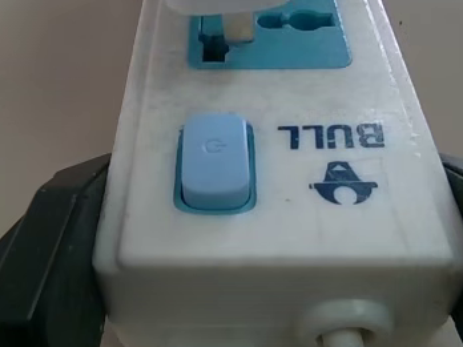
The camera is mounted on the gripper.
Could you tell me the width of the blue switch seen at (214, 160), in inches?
0.4 inches
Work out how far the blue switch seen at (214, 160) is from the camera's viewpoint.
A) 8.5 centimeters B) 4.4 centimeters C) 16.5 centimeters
A)
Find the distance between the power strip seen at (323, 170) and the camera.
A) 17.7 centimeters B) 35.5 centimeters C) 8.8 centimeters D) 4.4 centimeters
C)
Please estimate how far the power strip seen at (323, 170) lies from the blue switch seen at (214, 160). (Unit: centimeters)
1.9 centimeters
